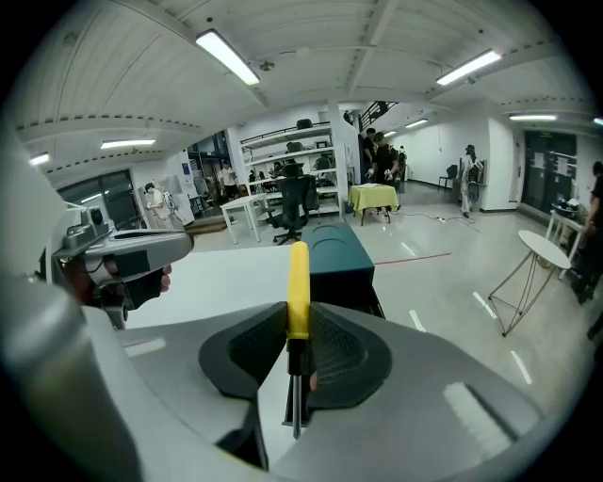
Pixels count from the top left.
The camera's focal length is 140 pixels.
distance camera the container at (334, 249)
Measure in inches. ~12.5 in
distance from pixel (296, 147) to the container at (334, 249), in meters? ~2.932 m
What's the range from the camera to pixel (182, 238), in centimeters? ~11.8 cm
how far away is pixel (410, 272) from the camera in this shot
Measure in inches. ~49.7 in
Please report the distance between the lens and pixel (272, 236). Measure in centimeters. ~258.7 cm
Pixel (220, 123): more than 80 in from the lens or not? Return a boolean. True
